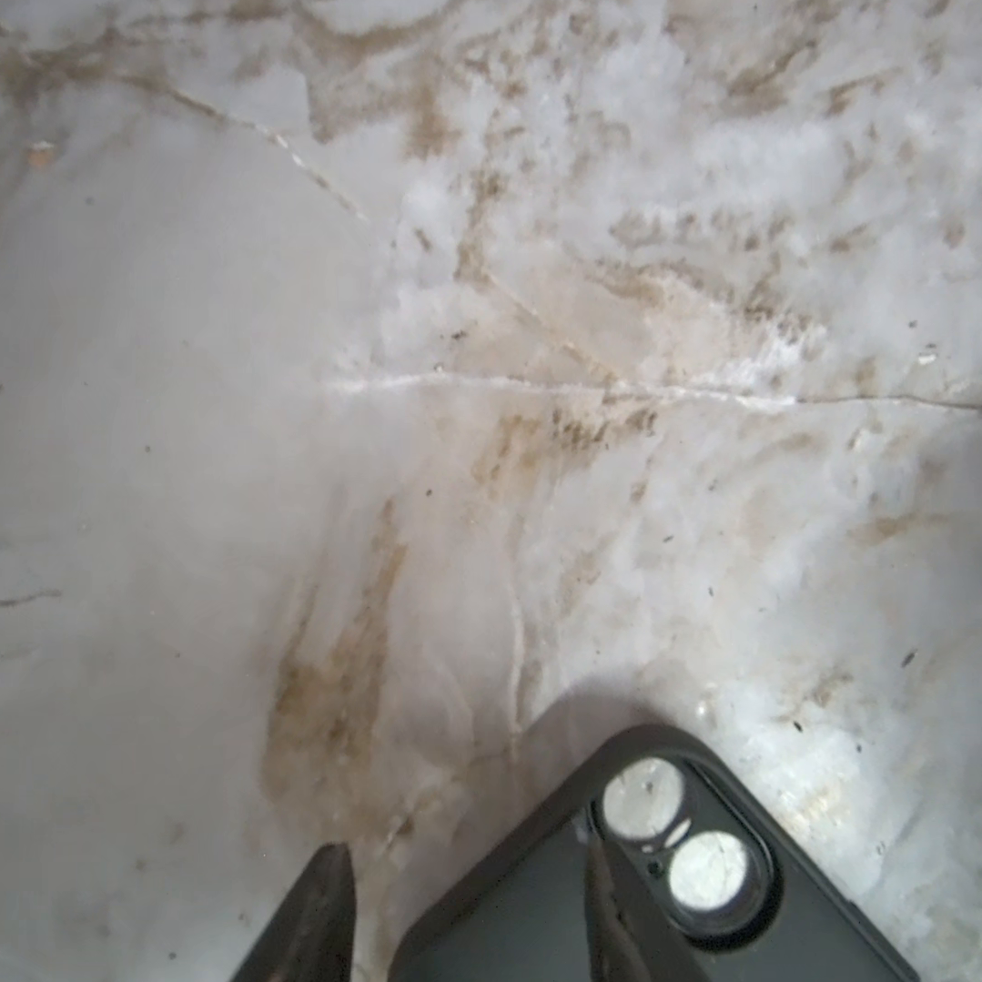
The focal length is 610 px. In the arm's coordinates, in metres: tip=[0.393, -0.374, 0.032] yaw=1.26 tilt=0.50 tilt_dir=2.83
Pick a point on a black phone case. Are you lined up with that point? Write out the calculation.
Black phone case: pixel (488, 973)
Where the gripper would land: (466, 827)
Error right in the image ≈ 0.005 m
Error up in the image ≈ -0.025 m
Image right, in the arm's axes = (cos(yaw), sin(yaw)) = (cos(1.26), sin(1.26)) = (0.306, 0.952)
Image up, in the arm's axes = (-sin(yaw), cos(yaw)) = (-0.952, 0.306)
Move = error right × image right + error up × image up = 0.005 × (0.306, 0.952) + (-0.025) × (-0.952, 0.306) = (0.025, -0.003) m
Goal = tip + move = (0.393, -0.374) + (0.025, -0.003) = (0.418, -0.377) m
Distance to move = √(0.025² + (-0.003)²) = 0.025 m
Lined up (within 0.02 m)? 0.025 ≥ 0.02, so no
